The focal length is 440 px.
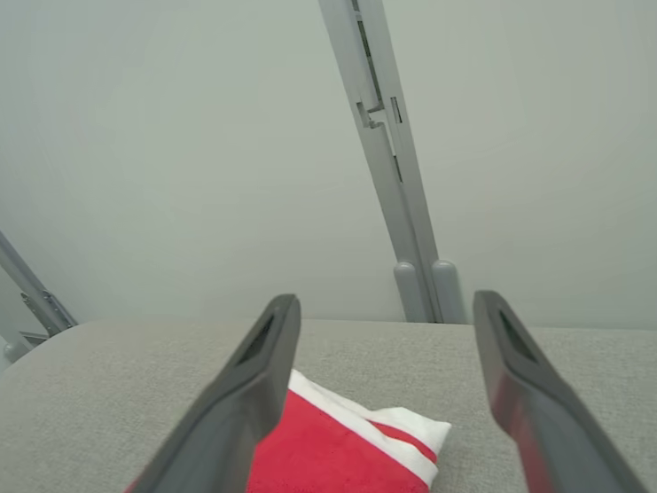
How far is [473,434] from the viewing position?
0.273 m

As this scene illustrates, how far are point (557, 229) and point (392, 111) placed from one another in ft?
0.917

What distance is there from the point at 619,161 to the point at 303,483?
0.515 m

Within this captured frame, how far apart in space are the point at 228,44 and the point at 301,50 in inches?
4.48

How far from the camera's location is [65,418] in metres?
0.442

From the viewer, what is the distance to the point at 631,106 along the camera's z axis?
47.1 cm

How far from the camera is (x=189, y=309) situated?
1042 mm

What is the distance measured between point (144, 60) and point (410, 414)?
27.16 inches

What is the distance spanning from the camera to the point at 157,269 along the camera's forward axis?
100.4cm

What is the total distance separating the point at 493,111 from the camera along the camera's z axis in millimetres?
540

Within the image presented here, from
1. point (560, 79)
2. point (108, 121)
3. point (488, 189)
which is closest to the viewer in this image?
point (560, 79)

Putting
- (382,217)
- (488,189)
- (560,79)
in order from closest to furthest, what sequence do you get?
(560,79), (488,189), (382,217)

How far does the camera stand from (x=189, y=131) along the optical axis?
0.757 metres

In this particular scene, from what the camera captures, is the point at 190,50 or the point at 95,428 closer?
the point at 95,428

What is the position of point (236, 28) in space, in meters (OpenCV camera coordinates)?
(-0.124, -0.297, 0.626)

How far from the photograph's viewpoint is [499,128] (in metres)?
0.547

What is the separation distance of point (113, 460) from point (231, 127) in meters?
0.508

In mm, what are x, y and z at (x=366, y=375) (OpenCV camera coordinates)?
(32, 107, 356)

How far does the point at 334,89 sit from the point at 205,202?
34.7 cm

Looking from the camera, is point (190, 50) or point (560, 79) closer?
point (560, 79)

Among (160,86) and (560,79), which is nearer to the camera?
(560,79)

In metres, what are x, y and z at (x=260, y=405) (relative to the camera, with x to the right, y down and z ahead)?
(-0.013, 0.030, 0.083)

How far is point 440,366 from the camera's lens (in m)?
0.341
